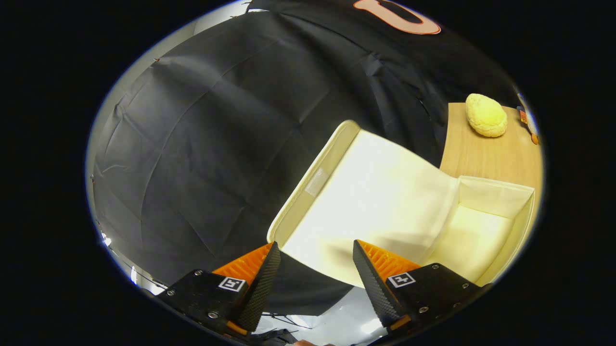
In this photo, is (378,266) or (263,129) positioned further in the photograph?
(263,129)

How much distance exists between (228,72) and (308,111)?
14.54 inches

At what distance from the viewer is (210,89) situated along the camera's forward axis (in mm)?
376

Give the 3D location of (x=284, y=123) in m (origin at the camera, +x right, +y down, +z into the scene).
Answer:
(-0.101, -0.225, 0.512)

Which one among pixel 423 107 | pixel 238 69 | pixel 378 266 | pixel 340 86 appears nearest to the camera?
pixel 378 266

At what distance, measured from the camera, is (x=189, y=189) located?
402mm

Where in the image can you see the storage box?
[486,230]

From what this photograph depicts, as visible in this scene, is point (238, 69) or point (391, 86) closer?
point (238, 69)

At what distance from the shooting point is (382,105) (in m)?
0.70

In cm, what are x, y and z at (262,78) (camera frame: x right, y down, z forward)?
(-18.8, -42.6, 44.4)

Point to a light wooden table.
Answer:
[486,153]

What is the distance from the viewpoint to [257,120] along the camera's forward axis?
472mm

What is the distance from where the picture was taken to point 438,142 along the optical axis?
0.77m

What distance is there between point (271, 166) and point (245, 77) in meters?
0.40

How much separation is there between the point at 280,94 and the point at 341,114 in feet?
0.88

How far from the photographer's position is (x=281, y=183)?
53.7 centimetres

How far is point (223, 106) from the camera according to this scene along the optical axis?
1.356ft

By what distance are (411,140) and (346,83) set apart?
558 millimetres

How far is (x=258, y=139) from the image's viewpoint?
48.5 centimetres

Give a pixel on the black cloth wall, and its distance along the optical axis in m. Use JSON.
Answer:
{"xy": [201, 144], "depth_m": 0.405}
